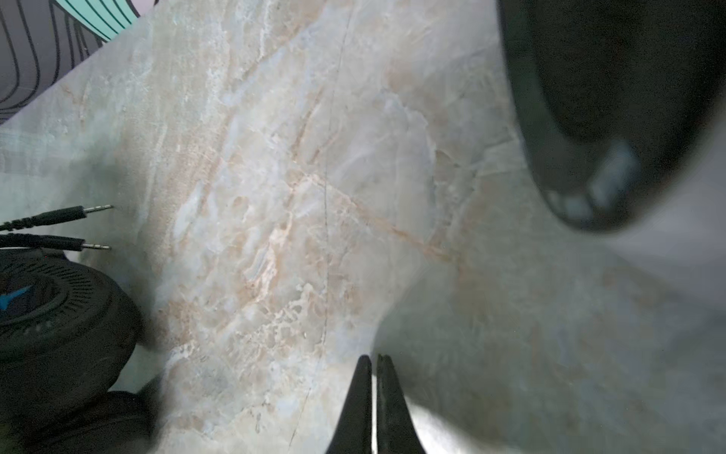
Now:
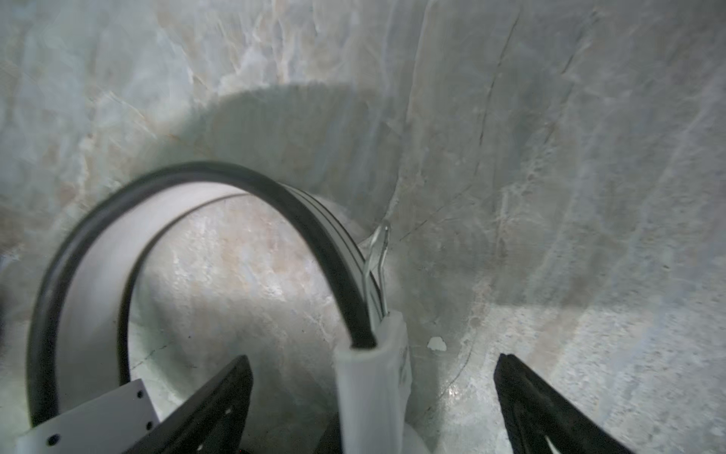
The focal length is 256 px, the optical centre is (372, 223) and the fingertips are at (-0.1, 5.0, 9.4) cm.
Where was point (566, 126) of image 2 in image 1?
out of view
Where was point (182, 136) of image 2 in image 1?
[411, 230]
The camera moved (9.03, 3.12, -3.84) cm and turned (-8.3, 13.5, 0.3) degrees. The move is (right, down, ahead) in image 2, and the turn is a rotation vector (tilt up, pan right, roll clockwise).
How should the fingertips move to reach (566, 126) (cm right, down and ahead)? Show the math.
Match in image 1: out of view, so can't triangulate
Depth by eye ≈ 10.1 cm
Right of the camera ≈ 7.6 cm
Down from the camera ≈ -3.6 cm
From the fingertips = (right, down, depth) - fingertips = (7.6, -3.6, 10.1) - (-0.1, 5.0, 9.4) = (7.7, -8.6, 0.7) cm
Between the fingers? no
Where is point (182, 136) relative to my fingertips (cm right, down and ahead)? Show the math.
Match in image 1: (411, 230)
Lens distortion: small
Without the rotation = (411, 230) rotated by (8.3, -13.5, -0.3) degrees = (350, 193)
Shift in x = 350 - 182 = 168 px
Pixels from centre = 350 - 372 = -22 px
Depth = (focal length · move right - pixels from centre · move ahead) / shift = (256 · 9.03 - (-22) · (-3.84)) / 168 = (2311.68 - 84.48) / 168 = 2227.2 / 168 = 13.3 cm
Right of the camera ≈ -9.9 cm
Down from the camera ≈ -4.3 cm
From the fingertips = (right, down, depth) - fingertips = (-9.9, -4.3, 13.3) - (-0.1, 5.0, 9.4) = (-9.8, -9.3, 3.9) cm
Between the fingers? no
